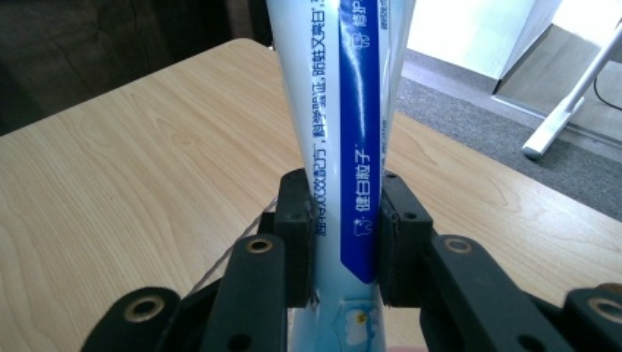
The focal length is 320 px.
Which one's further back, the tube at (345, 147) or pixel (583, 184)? Pixel (583, 184)
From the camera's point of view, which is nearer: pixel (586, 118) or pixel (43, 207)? Pixel (43, 207)
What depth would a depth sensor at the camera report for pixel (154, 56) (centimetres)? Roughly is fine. About 120cm
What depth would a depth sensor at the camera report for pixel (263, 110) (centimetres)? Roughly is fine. About 38cm
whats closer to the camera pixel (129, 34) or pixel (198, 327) Pixel (198, 327)
